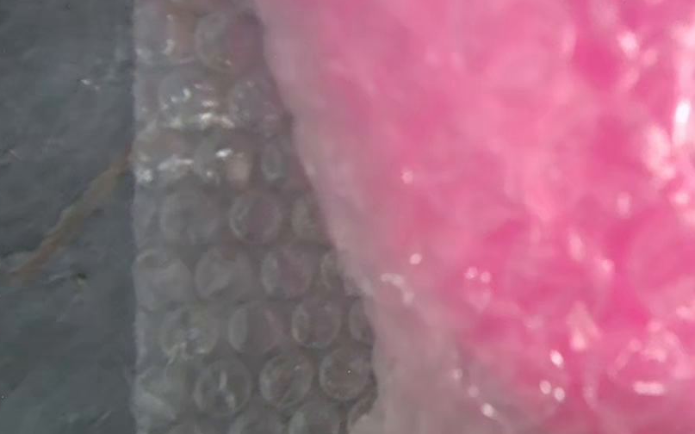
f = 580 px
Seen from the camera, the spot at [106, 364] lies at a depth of 116 mm.
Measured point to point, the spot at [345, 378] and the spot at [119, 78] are 61 mm apart.
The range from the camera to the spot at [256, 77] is 108 mm.
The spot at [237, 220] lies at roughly 112 mm from the camera.
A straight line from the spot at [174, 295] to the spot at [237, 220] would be 16 mm long.
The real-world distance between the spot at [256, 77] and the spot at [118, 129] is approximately 24 mm.
